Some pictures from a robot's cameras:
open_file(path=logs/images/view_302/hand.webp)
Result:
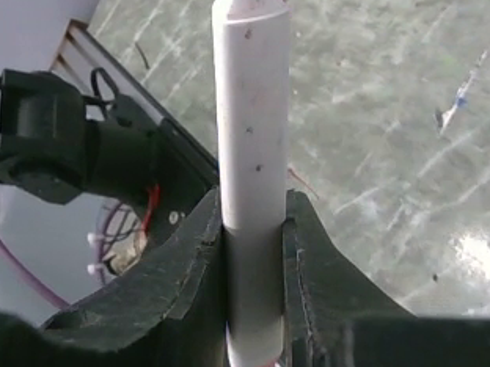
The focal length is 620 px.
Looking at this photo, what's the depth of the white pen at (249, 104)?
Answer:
Around 4.1 inches.
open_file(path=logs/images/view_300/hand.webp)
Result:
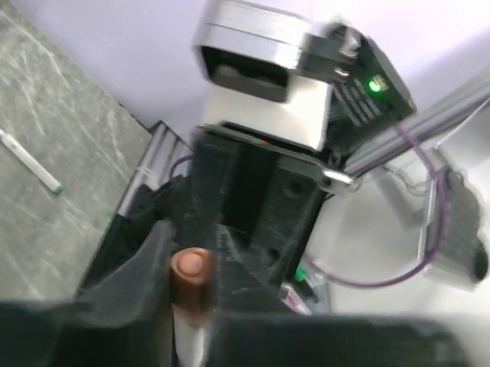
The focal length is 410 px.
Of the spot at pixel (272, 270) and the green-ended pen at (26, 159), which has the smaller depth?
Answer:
The spot at pixel (272, 270).
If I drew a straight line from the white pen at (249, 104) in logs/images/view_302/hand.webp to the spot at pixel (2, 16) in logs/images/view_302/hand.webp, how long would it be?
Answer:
Around 26.9 inches.
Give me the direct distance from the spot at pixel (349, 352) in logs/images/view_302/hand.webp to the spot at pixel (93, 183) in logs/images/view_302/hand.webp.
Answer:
Around 18.8 inches.
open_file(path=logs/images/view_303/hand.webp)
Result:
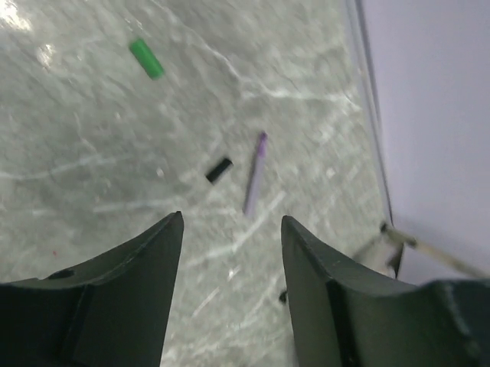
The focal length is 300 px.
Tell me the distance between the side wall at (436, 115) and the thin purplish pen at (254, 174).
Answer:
Around 10.3 inches.
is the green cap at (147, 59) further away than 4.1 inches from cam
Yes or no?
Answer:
Yes.
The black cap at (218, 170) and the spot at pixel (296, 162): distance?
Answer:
Around 4.6 inches.
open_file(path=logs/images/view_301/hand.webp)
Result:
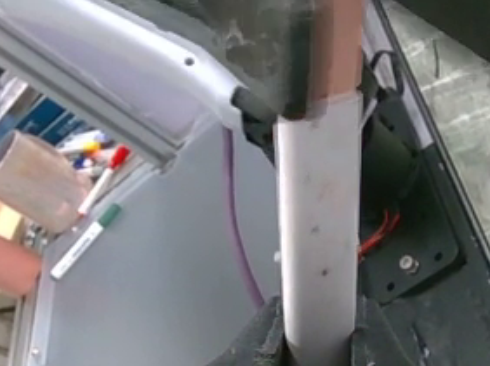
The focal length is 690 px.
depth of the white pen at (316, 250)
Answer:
Around 4.3 inches.
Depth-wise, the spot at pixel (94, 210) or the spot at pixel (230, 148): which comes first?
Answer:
The spot at pixel (230, 148).
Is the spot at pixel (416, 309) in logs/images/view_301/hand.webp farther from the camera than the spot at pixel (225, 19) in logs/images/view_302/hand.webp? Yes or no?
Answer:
Yes.
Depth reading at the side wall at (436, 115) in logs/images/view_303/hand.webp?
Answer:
Around 15.6 inches.
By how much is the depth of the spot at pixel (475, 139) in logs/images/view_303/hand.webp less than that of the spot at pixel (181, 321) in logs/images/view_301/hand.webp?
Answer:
9.9 inches.
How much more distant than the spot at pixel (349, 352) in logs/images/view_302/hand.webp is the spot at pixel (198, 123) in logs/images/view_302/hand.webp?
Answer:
Around 19.2 inches.
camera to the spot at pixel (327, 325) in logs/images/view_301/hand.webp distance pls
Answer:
Around 4.6 inches.
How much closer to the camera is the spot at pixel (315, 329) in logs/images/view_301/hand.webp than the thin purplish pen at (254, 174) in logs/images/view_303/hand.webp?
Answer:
9.2 inches.
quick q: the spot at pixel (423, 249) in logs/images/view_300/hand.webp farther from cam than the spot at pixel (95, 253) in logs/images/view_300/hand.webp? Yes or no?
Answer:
Yes.
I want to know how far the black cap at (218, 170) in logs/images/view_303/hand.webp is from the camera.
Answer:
Around 12.5 inches.
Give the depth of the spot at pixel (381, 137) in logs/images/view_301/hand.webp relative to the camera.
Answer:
Around 19.1 inches.
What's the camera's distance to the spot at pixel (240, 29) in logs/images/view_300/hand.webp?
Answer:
Around 6.2 inches.
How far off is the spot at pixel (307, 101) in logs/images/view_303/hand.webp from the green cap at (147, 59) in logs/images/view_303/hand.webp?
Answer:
Around 7.8 inches.
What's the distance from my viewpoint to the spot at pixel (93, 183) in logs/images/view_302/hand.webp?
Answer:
Around 19.5 inches.
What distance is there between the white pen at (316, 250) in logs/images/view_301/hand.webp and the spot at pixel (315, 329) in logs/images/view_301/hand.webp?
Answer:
Around 0.6 inches.
